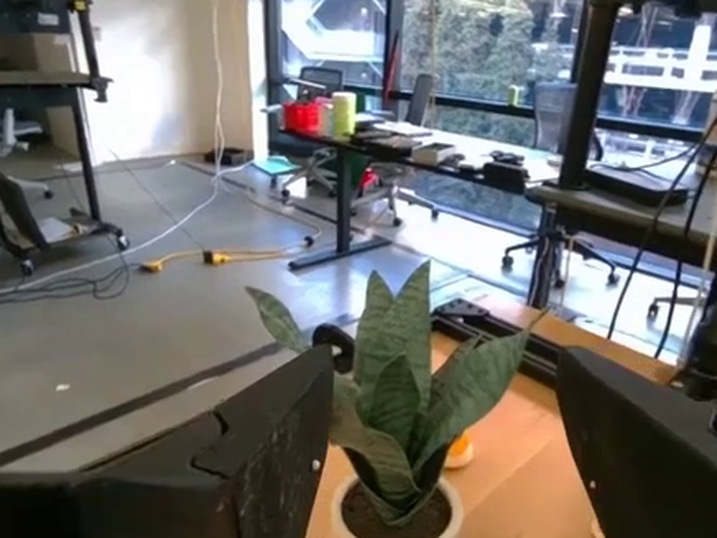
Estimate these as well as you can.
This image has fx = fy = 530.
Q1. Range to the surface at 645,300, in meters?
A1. It's 3.058 meters away.

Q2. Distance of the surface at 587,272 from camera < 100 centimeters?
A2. No

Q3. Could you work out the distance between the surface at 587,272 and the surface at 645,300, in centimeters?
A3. I get 45.0 centimeters.

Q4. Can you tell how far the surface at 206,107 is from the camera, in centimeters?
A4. Looks like 573.7 centimeters.

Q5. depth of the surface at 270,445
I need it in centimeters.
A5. Maybe 7.9 centimeters.

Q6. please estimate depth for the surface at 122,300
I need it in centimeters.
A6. Estimated at 296.7 centimeters.

